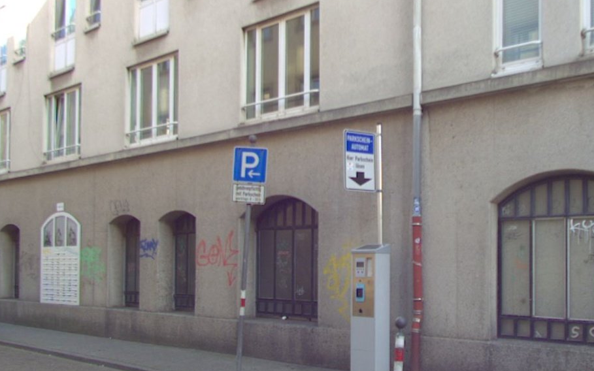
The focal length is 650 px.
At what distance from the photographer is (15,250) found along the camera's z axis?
17024mm

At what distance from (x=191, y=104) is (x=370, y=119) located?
4.24 metres

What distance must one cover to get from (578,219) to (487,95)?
5.79 ft

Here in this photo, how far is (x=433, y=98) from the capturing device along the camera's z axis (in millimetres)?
8083

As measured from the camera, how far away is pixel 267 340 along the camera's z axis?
9.80 m

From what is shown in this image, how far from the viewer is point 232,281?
10531mm

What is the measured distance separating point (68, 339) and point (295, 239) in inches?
227

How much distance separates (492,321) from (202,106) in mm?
6272

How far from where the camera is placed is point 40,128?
15.5m

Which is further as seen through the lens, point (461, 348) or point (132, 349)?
point (132, 349)

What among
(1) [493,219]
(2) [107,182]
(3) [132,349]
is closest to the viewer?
(1) [493,219]

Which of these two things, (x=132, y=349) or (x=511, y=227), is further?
(x=132, y=349)

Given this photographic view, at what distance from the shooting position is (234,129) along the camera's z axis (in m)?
10.6

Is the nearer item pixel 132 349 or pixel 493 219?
pixel 493 219

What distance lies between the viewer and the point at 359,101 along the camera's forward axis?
8.89m

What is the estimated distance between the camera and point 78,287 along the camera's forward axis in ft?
45.7

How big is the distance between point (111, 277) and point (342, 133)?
6420 mm

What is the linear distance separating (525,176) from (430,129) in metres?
1.43

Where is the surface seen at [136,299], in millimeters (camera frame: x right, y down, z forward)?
(-3231, 2252, 13304)

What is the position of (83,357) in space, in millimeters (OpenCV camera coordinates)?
(-3562, 2815, 11013)

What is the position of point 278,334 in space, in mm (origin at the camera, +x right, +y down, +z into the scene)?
(-264, 2171, 9673)

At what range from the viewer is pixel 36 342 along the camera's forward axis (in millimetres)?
12817

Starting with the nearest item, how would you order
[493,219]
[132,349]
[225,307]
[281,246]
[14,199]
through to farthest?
[493,219], [225,307], [132,349], [281,246], [14,199]
